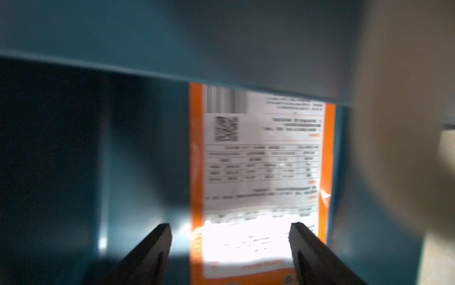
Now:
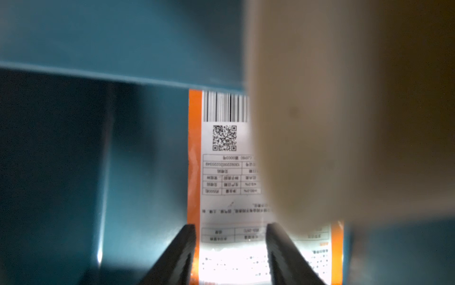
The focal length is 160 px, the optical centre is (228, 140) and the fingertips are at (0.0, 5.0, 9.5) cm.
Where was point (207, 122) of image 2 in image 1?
[209, 113]
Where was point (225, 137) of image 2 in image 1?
[227, 128]
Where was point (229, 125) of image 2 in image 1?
[231, 116]
